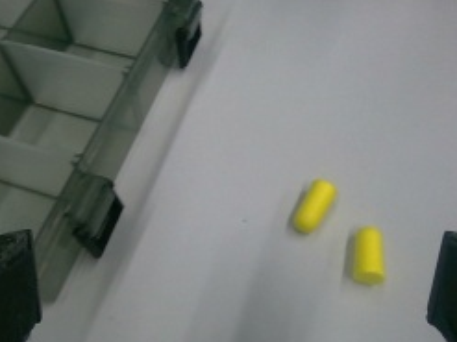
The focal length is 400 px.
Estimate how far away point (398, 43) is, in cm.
23.9
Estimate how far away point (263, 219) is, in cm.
19.0
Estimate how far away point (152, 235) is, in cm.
18.6
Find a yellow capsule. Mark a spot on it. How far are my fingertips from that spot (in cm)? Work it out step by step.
Where the fingertips would meet: pixel (232, 245), depth ≈ 11.4 cm
Yellow capsule: pixel (319, 196), depth ≈ 18.2 cm
Forward = object depth - fingertip depth = 18.2 - 11.4 = 6.8 cm
Right of the fingertips ≈ 4.5 cm
Down from the fingertips ≈ -1.7 cm
Distance = √(forward² + right² + down²) = √(6.8² + 4.5² + (-1.7)²) = 8.3 cm
